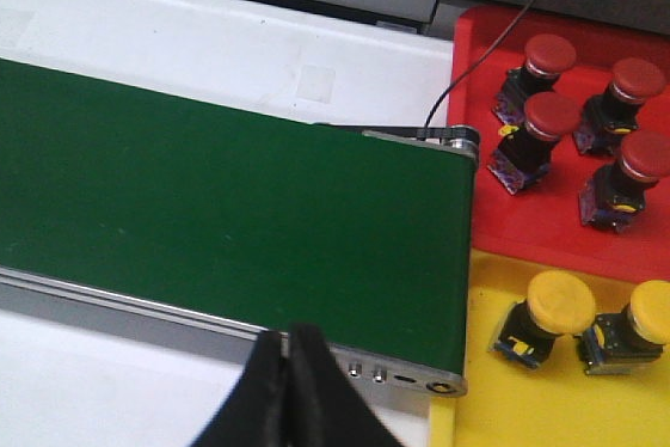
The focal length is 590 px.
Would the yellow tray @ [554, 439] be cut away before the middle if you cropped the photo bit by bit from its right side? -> yes
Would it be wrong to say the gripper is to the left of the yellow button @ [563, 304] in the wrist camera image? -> no
